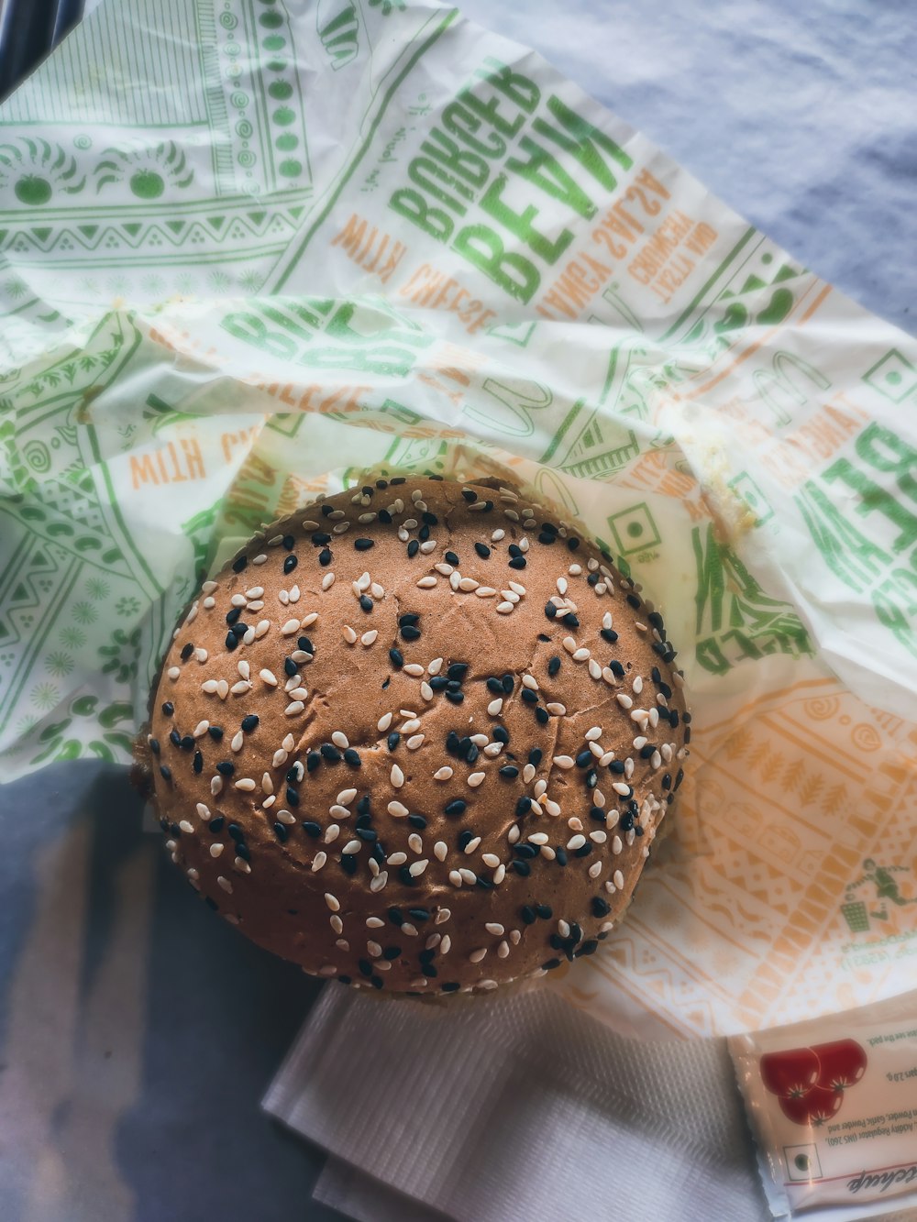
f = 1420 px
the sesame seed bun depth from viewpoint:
26.4 cm
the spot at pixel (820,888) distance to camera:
30.0 cm
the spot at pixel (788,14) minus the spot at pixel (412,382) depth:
7.8 cm
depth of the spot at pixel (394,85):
29.0 cm
